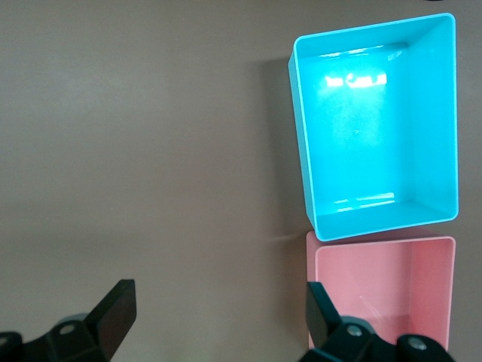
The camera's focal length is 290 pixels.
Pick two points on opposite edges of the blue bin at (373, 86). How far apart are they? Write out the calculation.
True size ~ 31.6 cm
Edges: (369, 26), (394, 228)
Size in pixels = sqrt((394 - 369)**2 + (228 - 26)**2) = 204 px
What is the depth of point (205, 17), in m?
0.50
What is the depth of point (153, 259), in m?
0.57
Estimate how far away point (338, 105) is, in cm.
53.7
